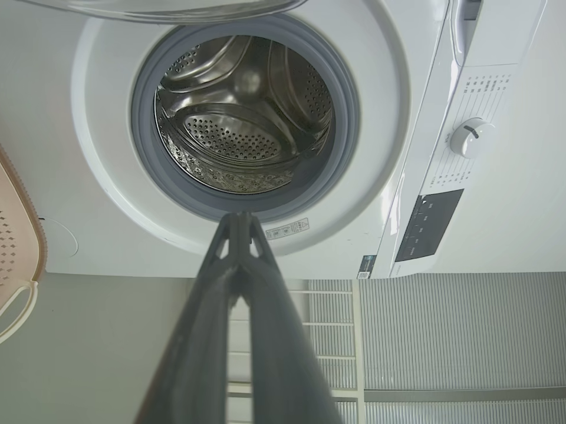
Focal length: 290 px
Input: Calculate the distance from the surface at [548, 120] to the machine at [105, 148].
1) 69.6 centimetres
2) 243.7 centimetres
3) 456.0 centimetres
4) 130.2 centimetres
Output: 1
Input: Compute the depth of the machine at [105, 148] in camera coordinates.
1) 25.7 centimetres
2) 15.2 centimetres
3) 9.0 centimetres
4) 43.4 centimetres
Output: 4
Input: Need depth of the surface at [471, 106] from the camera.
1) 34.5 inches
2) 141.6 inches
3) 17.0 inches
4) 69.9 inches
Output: 3
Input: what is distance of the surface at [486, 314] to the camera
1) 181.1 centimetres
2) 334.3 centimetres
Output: 1
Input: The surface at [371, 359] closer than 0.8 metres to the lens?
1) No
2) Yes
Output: 1
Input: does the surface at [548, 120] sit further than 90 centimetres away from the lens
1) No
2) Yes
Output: 1
